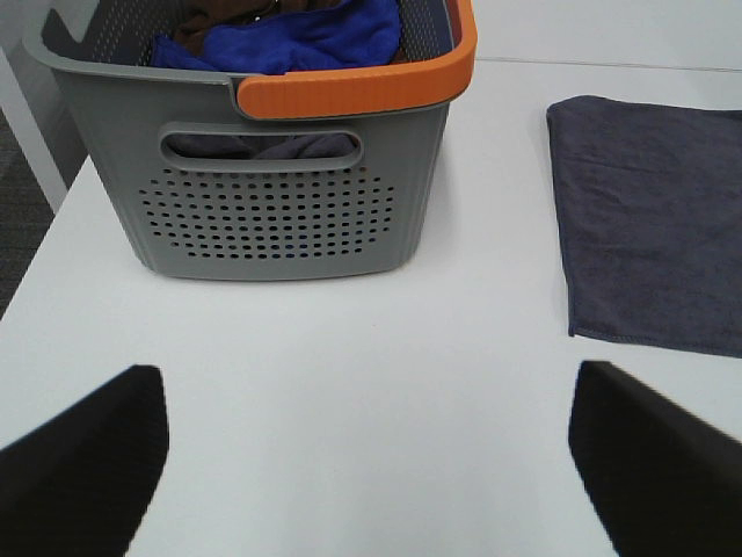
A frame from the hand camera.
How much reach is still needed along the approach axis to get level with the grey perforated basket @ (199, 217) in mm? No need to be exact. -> Roughly 275 mm
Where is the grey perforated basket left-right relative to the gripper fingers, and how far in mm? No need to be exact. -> Left by 111 mm
